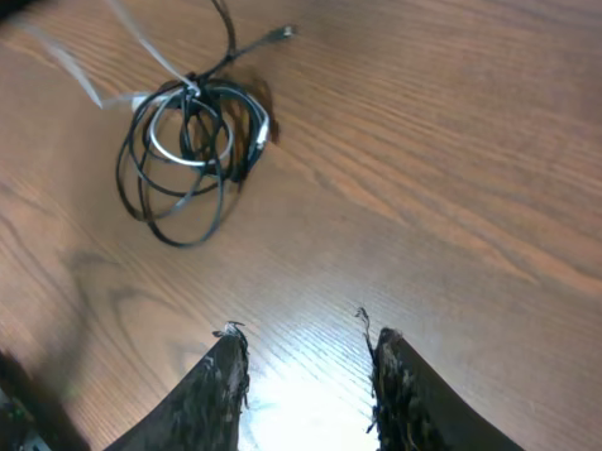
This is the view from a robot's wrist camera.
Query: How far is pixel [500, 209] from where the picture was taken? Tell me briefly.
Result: Maybe 32.5 cm.
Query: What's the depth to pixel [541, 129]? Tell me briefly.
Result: About 32.1 cm.
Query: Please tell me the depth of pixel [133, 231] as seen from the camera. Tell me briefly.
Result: The depth is 48.3 cm.
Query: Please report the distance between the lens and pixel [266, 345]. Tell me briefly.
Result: I'd say 38.9 cm.
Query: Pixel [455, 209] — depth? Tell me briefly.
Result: The depth is 33.8 cm.
